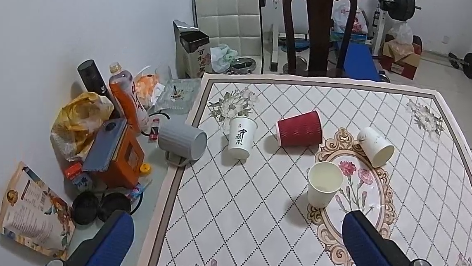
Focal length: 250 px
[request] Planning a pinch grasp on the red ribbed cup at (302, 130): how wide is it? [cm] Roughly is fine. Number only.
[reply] 7
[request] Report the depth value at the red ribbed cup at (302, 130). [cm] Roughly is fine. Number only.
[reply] 59
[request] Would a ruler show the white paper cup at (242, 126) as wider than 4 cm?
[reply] Yes.
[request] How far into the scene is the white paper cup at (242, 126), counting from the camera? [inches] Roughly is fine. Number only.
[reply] 24
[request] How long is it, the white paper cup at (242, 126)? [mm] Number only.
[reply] 105
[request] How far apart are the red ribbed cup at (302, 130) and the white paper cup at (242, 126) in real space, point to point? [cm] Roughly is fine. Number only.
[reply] 14
